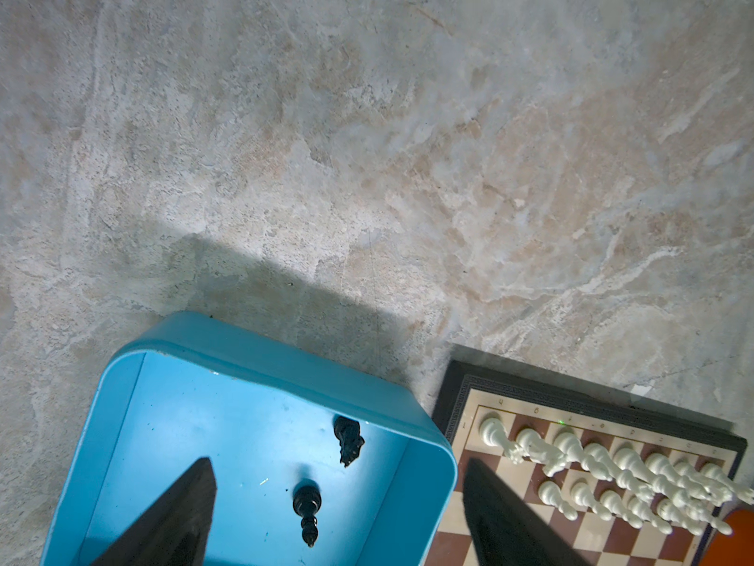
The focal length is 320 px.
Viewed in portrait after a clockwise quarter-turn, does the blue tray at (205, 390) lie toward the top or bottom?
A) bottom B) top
B
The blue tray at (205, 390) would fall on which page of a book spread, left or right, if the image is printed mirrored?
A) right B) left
A
